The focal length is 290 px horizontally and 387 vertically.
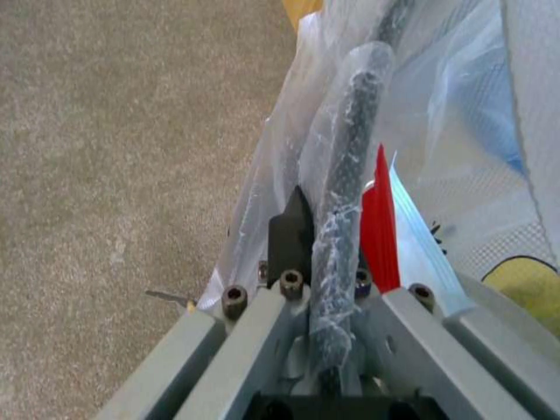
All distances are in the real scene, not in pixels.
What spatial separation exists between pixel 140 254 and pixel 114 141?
0.433 ft

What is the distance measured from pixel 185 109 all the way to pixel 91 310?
253 mm

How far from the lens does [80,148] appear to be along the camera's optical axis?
15.01 inches

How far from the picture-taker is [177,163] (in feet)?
1.379

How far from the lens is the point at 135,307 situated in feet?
1.132

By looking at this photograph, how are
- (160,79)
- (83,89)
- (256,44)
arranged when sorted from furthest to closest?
(256,44), (160,79), (83,89)

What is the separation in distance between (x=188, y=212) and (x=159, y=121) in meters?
0.120

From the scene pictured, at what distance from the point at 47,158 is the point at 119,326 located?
192mm

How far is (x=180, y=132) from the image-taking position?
43.8 cm

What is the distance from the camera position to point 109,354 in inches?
12.65

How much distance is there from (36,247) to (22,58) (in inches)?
8.45

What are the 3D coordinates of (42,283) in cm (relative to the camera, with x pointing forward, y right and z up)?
(32.1, -27.0, -6.1)

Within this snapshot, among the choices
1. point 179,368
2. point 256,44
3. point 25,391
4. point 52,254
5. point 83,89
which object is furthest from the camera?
point 256,44

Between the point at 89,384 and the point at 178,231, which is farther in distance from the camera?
the point at 178,231

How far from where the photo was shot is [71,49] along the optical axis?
0.421 metres

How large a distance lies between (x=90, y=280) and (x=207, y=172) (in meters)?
0.185

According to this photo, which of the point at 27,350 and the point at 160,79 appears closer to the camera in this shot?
the point at 27,350

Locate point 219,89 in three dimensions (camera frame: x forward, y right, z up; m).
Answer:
(0.488, -0.101, 0.159)

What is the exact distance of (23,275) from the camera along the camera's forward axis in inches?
12.52

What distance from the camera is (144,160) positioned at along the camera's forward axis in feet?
1.330

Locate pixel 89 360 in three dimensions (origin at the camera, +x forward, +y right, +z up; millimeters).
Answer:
(314, -211, -124)

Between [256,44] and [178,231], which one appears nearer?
[178,231]

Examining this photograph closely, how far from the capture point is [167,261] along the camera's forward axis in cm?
37.4
